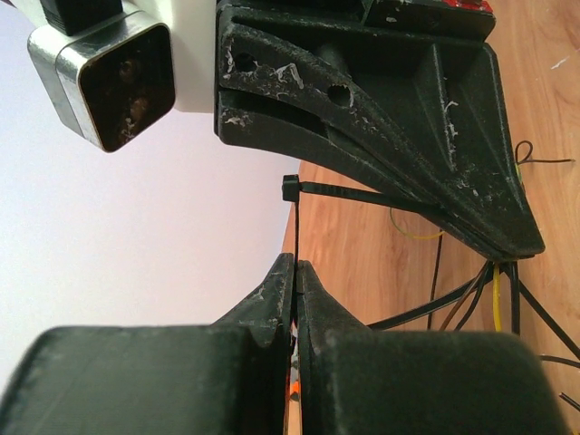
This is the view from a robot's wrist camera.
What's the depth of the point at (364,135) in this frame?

11.9 cm from the camera.

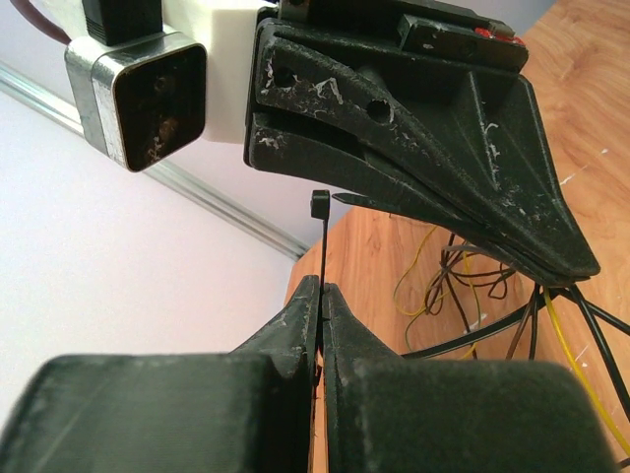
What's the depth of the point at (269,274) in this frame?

82.8 cm from the camera.

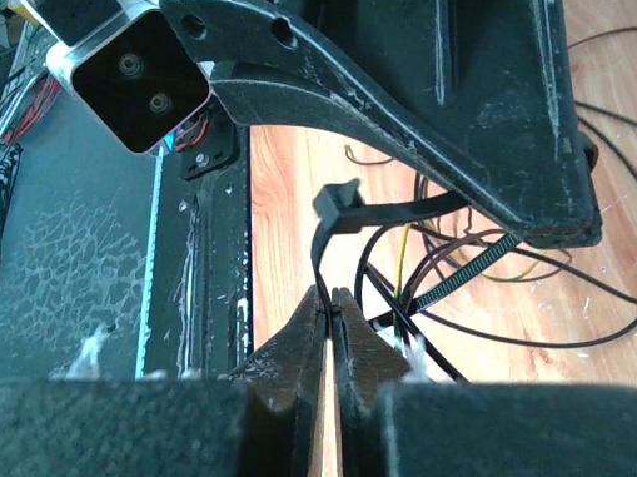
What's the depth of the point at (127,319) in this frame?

48.5 cm from the camera.

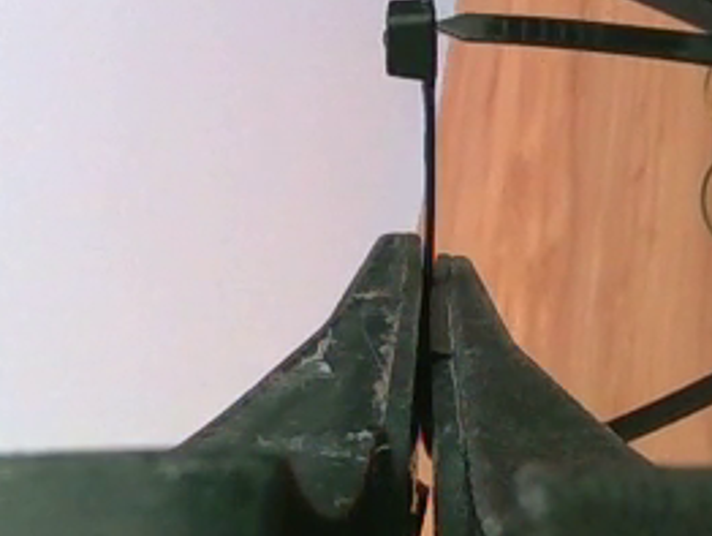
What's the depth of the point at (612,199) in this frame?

49.9 cm from the camera.

